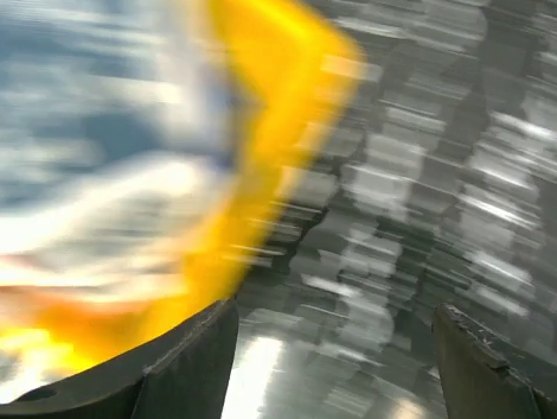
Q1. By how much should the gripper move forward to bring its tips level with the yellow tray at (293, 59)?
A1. Approx. 8.5 inches.

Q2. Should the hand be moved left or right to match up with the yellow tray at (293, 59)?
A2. Left, judging by the image.

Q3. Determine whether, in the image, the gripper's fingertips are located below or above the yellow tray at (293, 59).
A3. The gripper's fingertips appear below the yellow tray at (293, 59) in the image.

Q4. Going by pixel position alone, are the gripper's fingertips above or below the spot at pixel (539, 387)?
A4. The gripper's fingertips appear above the spot at pixel (539, 387) in the 2D image.

